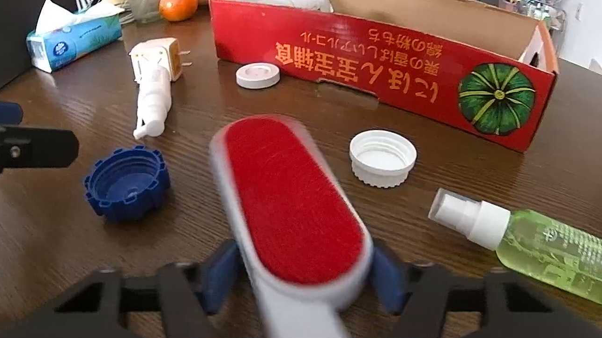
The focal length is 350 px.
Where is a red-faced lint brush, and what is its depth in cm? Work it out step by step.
Pixel: (294, 202)
Endpoints: (239, 248), (355, 209)
Span in the image = √((355 - 239)² + (248 - 209)²) = 122 px
Physical span ≈ 5.0 cm
Distance = focal length × physical span / span in the image = 350 × 5.0 / 122 = 14.3 cm
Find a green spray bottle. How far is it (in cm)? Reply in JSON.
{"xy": [552, 249], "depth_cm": 13.2}
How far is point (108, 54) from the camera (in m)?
0.412
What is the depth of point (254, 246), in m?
0.127
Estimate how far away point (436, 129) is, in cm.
25.7
